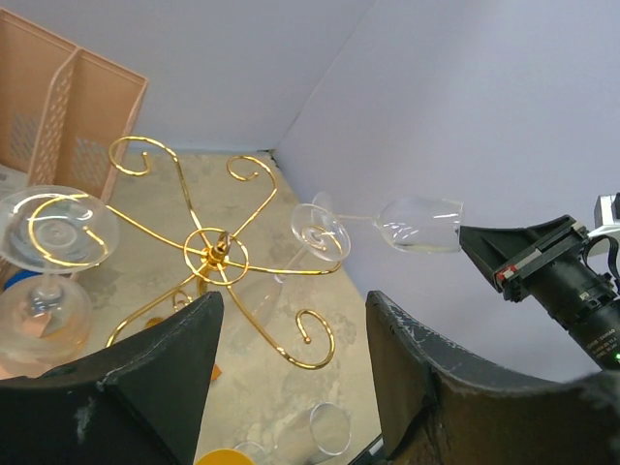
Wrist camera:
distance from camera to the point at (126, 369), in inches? 2.9 inches
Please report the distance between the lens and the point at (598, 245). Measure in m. 0.370 metres
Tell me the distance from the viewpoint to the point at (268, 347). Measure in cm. 66.7 centimetres
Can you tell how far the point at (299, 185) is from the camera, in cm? 103.8 centimetres
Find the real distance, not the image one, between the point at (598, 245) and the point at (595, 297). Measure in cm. 6.1 centimetres
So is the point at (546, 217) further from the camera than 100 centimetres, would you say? no
